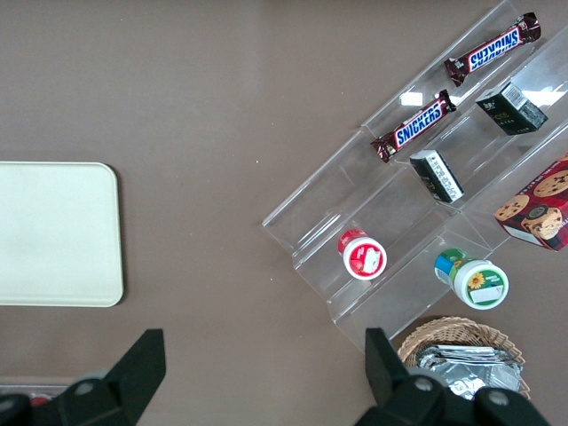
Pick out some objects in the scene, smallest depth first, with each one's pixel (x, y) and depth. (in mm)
- white jar green label: [481, 284]; 372 mm
- white jar red lid: [365, 258]; 400 mm
- chocolate candy bar: [386, 145]; 504 mm
- wicker basket: [445, 330]; 611 mm

